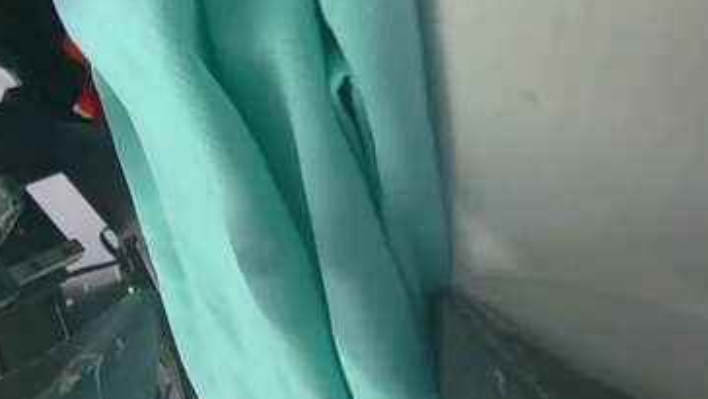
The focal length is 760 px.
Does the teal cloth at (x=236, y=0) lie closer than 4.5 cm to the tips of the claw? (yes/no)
no
